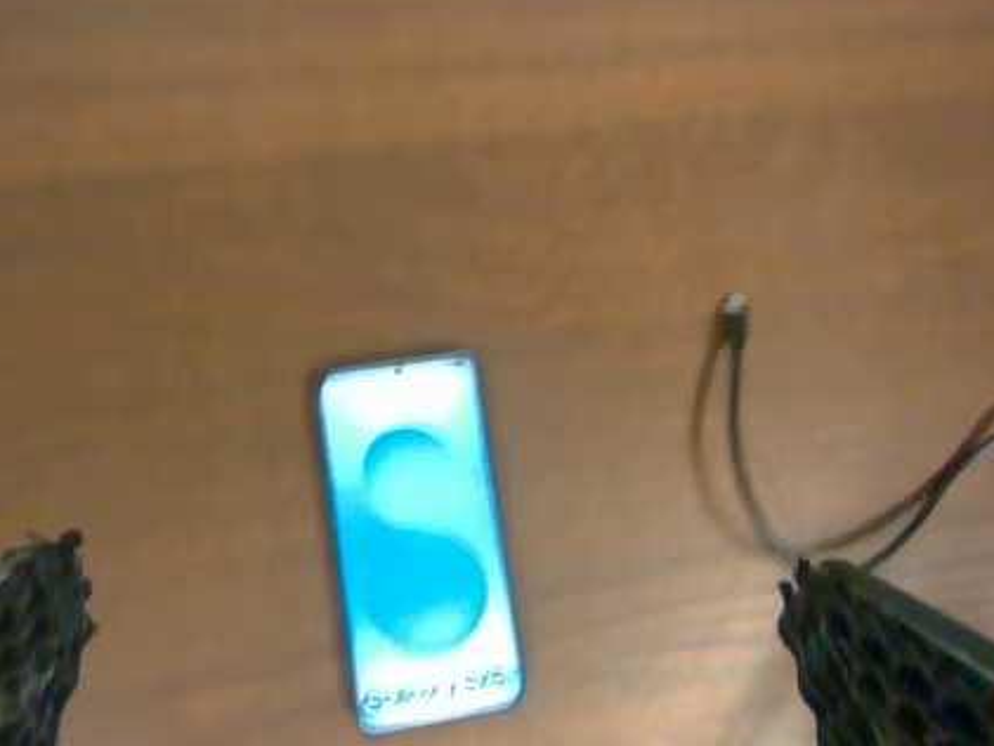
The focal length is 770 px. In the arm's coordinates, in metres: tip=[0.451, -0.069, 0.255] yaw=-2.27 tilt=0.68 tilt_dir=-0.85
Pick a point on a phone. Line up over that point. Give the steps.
Phone: pixel (433, 640)
Where the gripper would land: (383, 521)
Error right in the picture ≈ 0.023 m
Error up in the picture ≈ -0.052 m
Picture right, in the arm's axes = (cos(yaw), sin(yaw)) = (cos(-2.27), sin(-2.27)) = (-0.644, -0.765)
Picture up, in the arm's axes = (-sin(yaw), cos(yaw)) = (0.765, -0.644)
Move = error right × picture right + error up × picture up = 0.023 × (-0.644, -0.765) + (-0.052) × (0.765, -0.644) = (-0.055, 0.016) m
New position = tip + move = (0.451, -0.069) + (-0.055, 0.016) = (0.396, -0.053) m
Distance to move = √((-0.055)² + 0.016²) = 0.057 m
Already lined up (within 0.02 m)? 0.057 ≥ 0.02, so no
